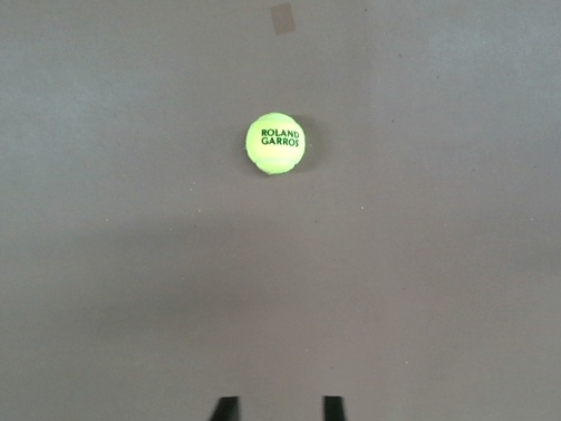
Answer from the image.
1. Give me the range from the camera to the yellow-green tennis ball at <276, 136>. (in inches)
approx. 18.7 in
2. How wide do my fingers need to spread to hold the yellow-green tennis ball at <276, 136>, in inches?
approx. 2.6 in
